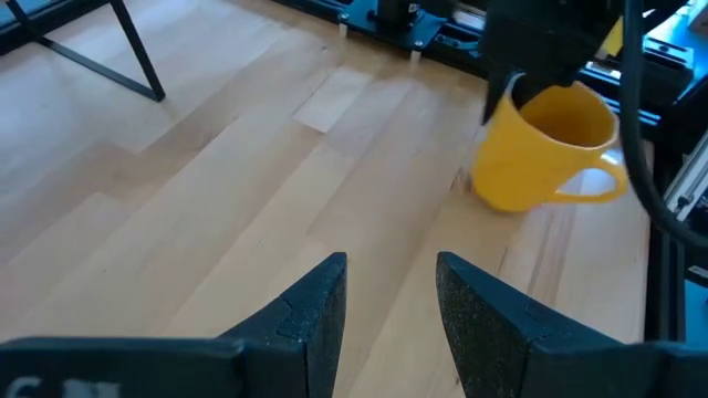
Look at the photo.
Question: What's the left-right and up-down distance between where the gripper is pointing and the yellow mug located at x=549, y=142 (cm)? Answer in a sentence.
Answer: Before approaching the yellow mug located at x=549, y=142, the arm must first move 13.1cm to the right and 0.8cm up.

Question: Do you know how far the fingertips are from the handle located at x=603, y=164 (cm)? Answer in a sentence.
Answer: The handle located at x=603, y=164 is located 27.4cm from the end effector's fingertips.

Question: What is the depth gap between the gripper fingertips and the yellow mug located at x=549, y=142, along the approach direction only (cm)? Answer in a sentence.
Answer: In the pointing direction, the distance still to close between the jaws and the yellow mug located at x=549, y=142 is 16.7cm.

